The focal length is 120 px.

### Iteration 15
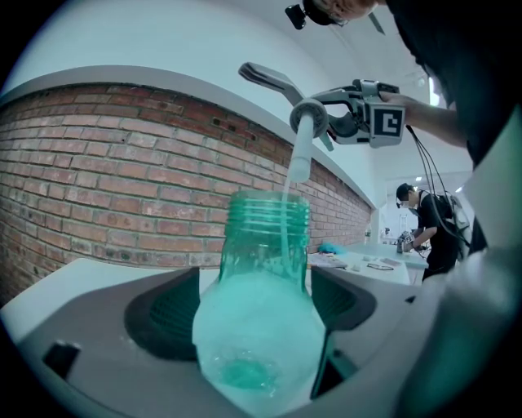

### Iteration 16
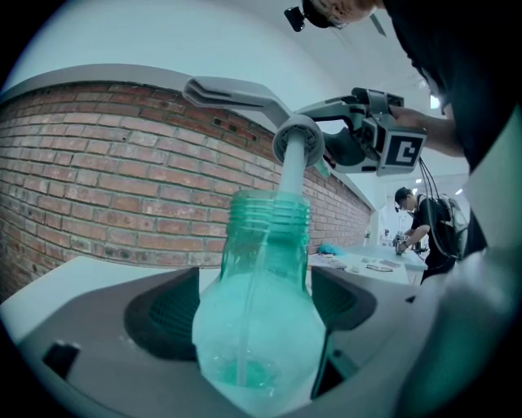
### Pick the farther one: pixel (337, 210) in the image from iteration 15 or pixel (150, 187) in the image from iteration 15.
pixel (337, 210) in the image from iteration 15

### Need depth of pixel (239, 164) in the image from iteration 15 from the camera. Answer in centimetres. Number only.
52.8

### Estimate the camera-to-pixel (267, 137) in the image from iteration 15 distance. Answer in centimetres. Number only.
61.7

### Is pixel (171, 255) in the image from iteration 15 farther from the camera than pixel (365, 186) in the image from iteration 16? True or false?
False

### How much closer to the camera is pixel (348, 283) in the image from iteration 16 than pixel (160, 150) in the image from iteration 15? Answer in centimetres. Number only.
28.4

